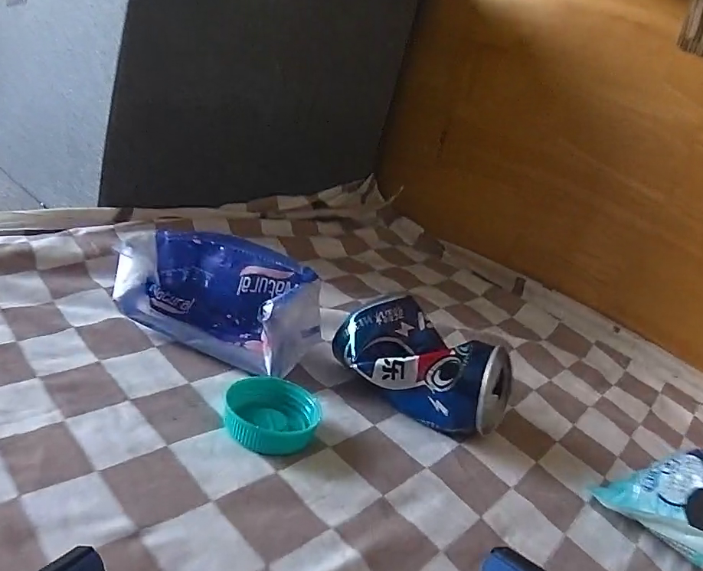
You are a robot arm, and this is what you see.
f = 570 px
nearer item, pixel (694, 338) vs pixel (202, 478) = pixel (202, 478)
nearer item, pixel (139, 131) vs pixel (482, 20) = pixel (139, 131)
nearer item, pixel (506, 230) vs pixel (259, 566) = pixel (259, 566)
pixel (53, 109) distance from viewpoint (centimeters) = 51.4
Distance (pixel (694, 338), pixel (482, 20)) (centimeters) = 40.5
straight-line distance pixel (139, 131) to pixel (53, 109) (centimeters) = 14.2
